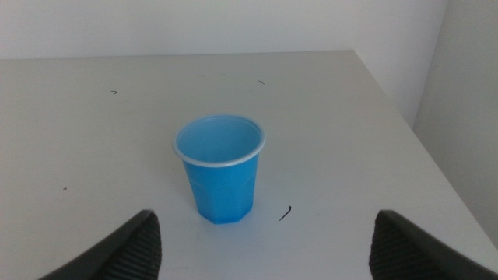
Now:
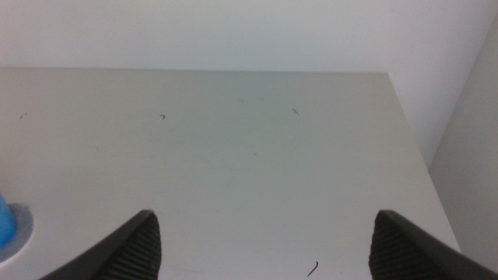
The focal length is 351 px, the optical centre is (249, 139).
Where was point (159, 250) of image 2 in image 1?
on the gripper
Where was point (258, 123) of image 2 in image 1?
[221, 93]
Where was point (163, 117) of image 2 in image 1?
[114, 92]
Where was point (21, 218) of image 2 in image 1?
out of view
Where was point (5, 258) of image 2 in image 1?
out of view
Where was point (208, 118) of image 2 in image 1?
[166, 91]
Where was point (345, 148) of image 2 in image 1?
[315, 109]
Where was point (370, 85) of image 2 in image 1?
[337, 59]
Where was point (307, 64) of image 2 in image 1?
[271, 43]
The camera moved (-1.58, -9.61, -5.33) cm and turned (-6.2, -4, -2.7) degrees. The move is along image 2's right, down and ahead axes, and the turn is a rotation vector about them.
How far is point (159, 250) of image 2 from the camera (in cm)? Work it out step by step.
Match in image 1: it moves with the camera, so can't triangulate
Depth ~ 11.6 cm
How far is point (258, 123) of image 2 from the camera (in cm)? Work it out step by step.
Match in image 1: (221, 93)
Lens distortion: small
With the camera's turn undone = (221, 93) rotated by (6.2, 4, 2.7) degrees = (248, 53)
Shift in y = 53 - 123 = -70 px
Pixels from centre = 53 - 139 = -86 px
Depth = (focal length * move down - pixels from centre * move ahead) / shift = (351 * (-9.61) - (-86) * (-5.33)) / (-70) = (-3373.11 - 458.38) / (-70) = -3831.49 / (-70) = 54.7 cm
